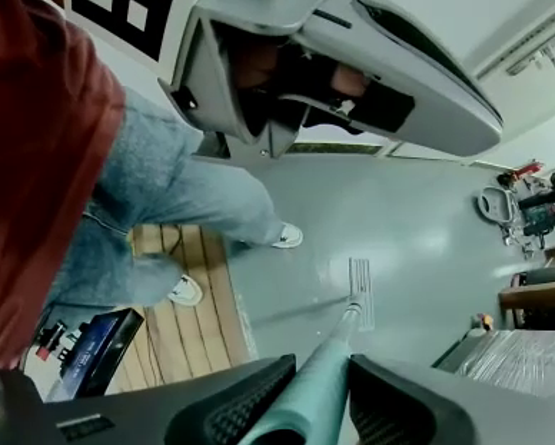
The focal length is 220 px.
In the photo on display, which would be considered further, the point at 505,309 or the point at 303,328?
the point at 505,309

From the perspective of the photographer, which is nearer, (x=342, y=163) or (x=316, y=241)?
(x=316, y=241)

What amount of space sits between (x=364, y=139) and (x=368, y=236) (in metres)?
0.61

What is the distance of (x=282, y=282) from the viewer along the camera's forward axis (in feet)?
3.32

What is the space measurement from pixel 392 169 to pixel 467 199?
939 millimetres

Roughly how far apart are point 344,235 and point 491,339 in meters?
1.25

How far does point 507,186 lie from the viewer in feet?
6.41

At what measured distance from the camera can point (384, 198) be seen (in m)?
1.31

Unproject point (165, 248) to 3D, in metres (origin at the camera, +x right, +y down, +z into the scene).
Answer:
(-0.582, 0.122, 1.087)

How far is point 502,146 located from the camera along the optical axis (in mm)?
1464

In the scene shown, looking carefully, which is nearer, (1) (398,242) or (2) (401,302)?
(2) (401,302)

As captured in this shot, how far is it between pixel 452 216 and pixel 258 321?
5.513 ft

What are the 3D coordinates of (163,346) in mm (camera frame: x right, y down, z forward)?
(-577, 582, 926)

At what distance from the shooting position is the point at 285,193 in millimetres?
1175

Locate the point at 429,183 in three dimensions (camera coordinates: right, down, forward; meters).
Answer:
(1.204, -0.343, 1.474)

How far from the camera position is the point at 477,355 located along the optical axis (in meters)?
0.81

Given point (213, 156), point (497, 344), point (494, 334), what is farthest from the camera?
point (494, 334)

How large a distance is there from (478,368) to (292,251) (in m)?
1.25

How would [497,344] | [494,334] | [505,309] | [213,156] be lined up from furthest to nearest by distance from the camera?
[505,309]
[494,334]
[497,344]
[213,156]

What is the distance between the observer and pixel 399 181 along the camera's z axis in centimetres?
139.6

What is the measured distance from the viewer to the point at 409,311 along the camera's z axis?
107.4 cm

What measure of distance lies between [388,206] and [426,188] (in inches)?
19.79

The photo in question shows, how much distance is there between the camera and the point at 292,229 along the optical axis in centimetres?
104.6
